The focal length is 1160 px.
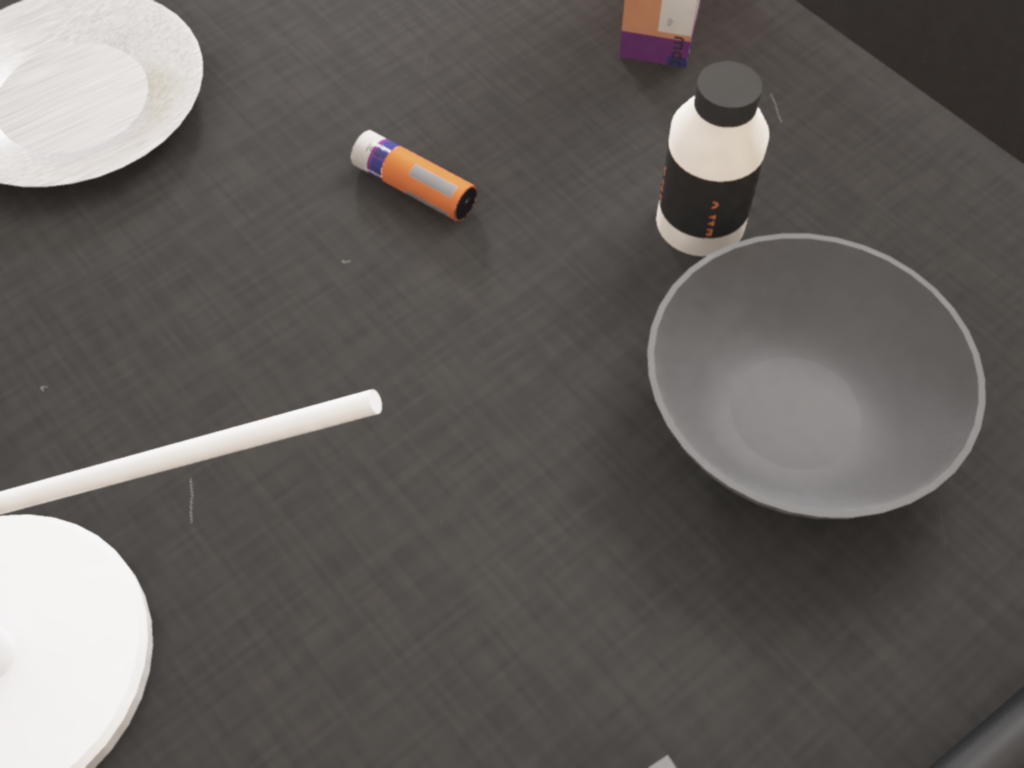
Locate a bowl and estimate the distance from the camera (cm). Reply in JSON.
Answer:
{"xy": [816, 376], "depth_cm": 57.0}

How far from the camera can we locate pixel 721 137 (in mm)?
547

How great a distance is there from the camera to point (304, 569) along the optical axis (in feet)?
1.715

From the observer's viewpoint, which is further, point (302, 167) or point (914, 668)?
point (302, 167)

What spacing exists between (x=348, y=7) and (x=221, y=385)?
274 mm

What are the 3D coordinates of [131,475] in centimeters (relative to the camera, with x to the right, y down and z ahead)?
(-11.2, 2.7, 34.3)

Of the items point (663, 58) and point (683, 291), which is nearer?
point (683, 291)

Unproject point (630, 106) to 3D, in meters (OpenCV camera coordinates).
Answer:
(0.068, -0.160, 0.669)

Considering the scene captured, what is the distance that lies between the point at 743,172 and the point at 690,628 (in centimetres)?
21.8

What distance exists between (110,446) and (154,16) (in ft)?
0.926

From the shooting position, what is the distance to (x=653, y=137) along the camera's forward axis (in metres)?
0.657

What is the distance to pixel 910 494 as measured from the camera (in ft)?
1.614

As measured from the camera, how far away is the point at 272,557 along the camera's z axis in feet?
1.725

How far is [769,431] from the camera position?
554 millimetres

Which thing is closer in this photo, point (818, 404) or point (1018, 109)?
point (818, 404)

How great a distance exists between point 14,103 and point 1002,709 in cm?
59.8

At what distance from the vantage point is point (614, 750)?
48.1 centimetres

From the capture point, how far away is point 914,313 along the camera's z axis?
554 mm
